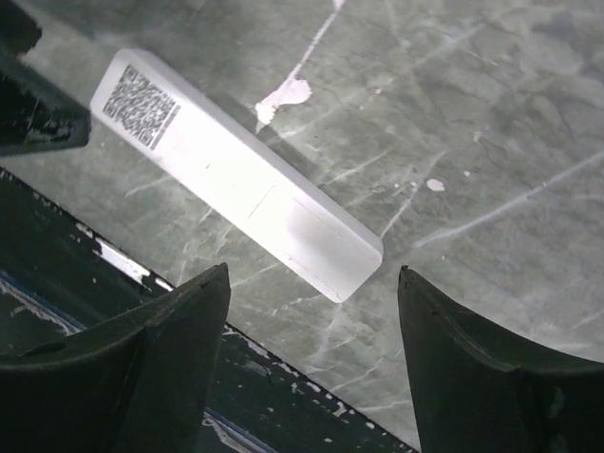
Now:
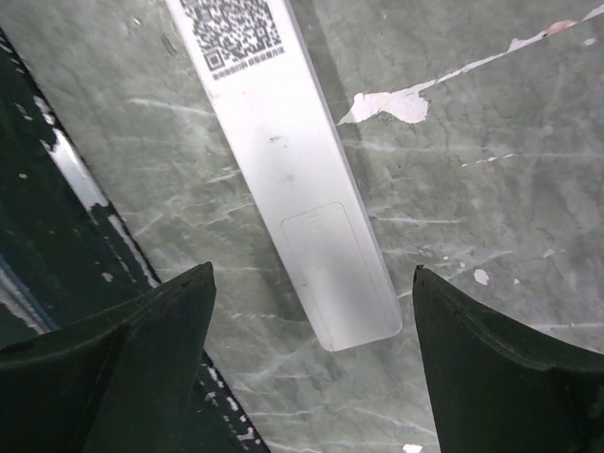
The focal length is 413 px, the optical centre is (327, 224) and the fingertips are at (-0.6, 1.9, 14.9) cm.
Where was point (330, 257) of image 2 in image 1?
[295, 230]
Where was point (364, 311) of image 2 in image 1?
[345, 258]
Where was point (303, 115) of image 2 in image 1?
[217, 140]
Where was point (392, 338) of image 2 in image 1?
[381, 268]
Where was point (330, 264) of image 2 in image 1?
[298, 235]
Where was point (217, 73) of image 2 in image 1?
[152, 145]
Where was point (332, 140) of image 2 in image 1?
[245, 145]
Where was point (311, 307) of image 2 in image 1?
[305, 274]
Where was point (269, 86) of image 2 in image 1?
[185, 134]
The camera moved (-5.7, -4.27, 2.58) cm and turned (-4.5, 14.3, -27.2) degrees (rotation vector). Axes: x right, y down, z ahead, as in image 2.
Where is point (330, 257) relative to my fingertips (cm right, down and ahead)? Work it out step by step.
In image 1: (295, 230)
Lens distortion: small
Corrected for the turn = (295, 230) rotated by (4.5, -14.3, 27.2) degrees = (199, 157)
Disparity in x = 199 - 330 = -131 px
Pixels from centre = 199 - 327 = -128 px
Depth = (focal length * move right - pixels from centre * move ahead) / disparity = (413 * (-5.7) - (-128) * 2.58) / (-131) = (-2354.1 - (-330.24)) / (-131) = -2023.86 / (-131) = 15.4 cm
Right of the camera = (x - centre x) * depth / focal length = (330 - 327) * 15.4 / 413 = 0.1 cm
Down from the camera = (y - centre y) * depth / focal length = (257 - 224) * 15.4 / 413 = 1.2 cm
Offset = (right, down, depth) - fingertips = (0.1, 1.2, 15.4) - (-0.6, 1.9, 14.9) = (0.7, -0.7, 0.5) cm
Is that point where the fingertips would close? maybe
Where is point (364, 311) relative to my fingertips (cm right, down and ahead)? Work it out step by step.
In image 1: (345, 258)
Lens distortion: small
Corrected for the turn = (345, 258) rotated by (4.5, -14.3, 27.2) degrees = (234, 207)
Disparity in x = 234 - 364 = -130 px
Pixels from centre = 234 - 327 = -93 px
Depth = (focal length * move right - pixels from centre * move ahead) / disparity = (413 * (-5.7) - (-93) * 2.58) / (-130) = (-2354.1 - (-239.94)) / (-130) = -2114.16 / (-130) = 16.3 cm
Right of the camera = (x - centre x) * depth / focal length = (364 - 327) * 16.3 / 413 = 1.5 cm
Down from the camera = (y - centre y) * depth / focal length = (311 - 224) * 16.3 / 413 = 3.4 cm
Offset = (right, down, depth) - fingertips = (1.5, 3.4, 16.3) - (-0.6, 1.9, 14.9) = (2.1, 1.5, 1.4) cm
Is that point where the fingertips would close? no
